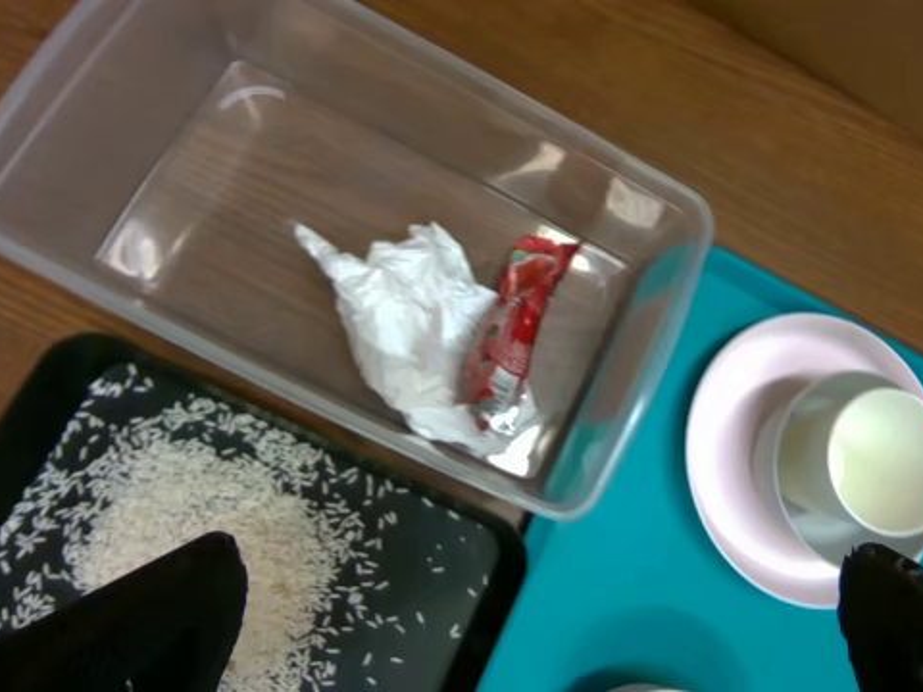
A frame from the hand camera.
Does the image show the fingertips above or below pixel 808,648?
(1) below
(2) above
(2) above
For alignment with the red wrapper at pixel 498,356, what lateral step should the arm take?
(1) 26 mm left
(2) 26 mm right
(1) 26 mm left
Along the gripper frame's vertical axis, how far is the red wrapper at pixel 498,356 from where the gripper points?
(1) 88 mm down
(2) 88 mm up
(1) 88 mm down
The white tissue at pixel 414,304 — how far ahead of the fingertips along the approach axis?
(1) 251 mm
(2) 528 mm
(1) 251 mm
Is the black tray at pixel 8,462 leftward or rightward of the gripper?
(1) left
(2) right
(1) left
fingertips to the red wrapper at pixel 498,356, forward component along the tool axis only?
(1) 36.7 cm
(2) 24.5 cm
(2) 24.5 cm
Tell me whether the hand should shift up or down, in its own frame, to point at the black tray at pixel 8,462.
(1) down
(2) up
(1) down
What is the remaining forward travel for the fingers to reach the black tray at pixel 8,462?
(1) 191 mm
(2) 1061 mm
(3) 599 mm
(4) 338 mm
(1) 191 mm
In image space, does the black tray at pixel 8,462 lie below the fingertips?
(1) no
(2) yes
(1) no
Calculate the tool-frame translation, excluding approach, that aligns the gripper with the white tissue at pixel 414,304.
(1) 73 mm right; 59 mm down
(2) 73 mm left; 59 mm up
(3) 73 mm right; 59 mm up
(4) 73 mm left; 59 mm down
(4) 73 mm left; 59 mm down
